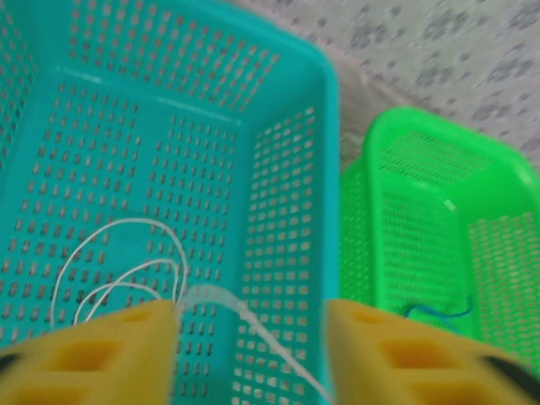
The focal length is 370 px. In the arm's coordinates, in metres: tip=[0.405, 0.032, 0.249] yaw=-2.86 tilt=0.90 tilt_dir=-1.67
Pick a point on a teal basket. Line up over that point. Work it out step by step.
Teal basket: pixel (112, 94)
Spot straight below the gripper: (128, 321)
Error right in the picture ~ -0.036 m
Error up in the picture ~ 0.192 m
Picture right, in the arm's axes = (cos(yaw), sin(yaw)) = (cos(-2.86), sin(-2.86)) = (-0.961, -0.278)
Picture up, in the arm's axes = (-sin(yaw), cos(yaw)) = (0.278, -0.961)
Move = error right * picture right + error up * picture up = -0.036 * (-0.961, -0.278) + 0.192 * (0.278, -0.961) = (0.088, -0.175) m
Target = tip + move = (0.405, 0.032) + (0.088, -0.175) = (0.493, -0.143) m
Distance to move = sqrt(0.088**2 + (-0.175)**2) = 0.196 m
Already lined up (within 0.02 m)? 0.196 >= 0.02, so no
